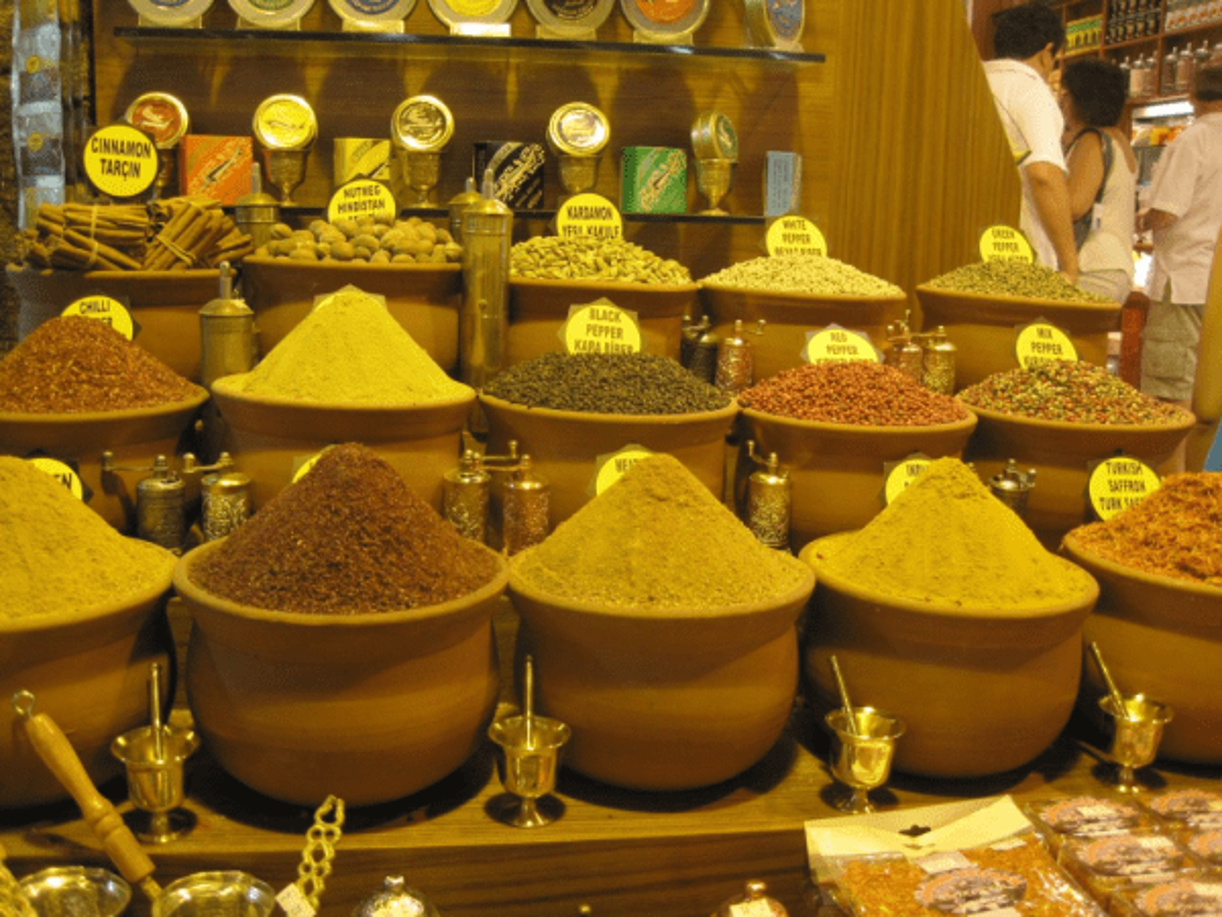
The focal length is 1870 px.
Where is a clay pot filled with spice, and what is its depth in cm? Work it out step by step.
Position in the image: (343, 640)
Edge pixels: (310, 803), (371, 453)
Apparent span = √((371 - 310)² + (803 - 453)²) = 355 px
True span ≈ 33.1 cm
Depth = focal length · true span / apparent span = 1870 · 33.1 / 355 = 174.4 cm
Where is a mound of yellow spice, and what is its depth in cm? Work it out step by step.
Position in the image: (656, 549)
Edge pixels: (518, 555), (805, 565)
Apparent span = √((805 - 518)² + (565 - 555)²) = 287 px
True span ≈ 28.3 cm
Depth = focal length · true span / apparent span = 1870 · 28.3 / 287 = 184.4 cm
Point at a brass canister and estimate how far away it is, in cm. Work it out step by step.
Position in the image: (227, 333)
Edge pixels: (225, 373), (227, 261)
Apparent span = √((227 - 225)² + (373 - 261)²) = 112 px
True span ≈ 13.6 cm
Depth = focal length · true span / apparent span = 1870 · 13.6 / 112 = 227.1 cm
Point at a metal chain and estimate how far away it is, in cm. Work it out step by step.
Position in the image: (320, 850)
Edge pixels: (310, 905), (335, 797)
Apparent span = √((335 - 310)² + (905 - 797)²) = 111 px
True span ≈ 10.2 cm
Depth = focal length · true span / apparent span = 1870 · 10.2 / 111 = 171.8 cm
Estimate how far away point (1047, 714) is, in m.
1.898
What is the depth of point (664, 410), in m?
2.146
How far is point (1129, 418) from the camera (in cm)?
232.7
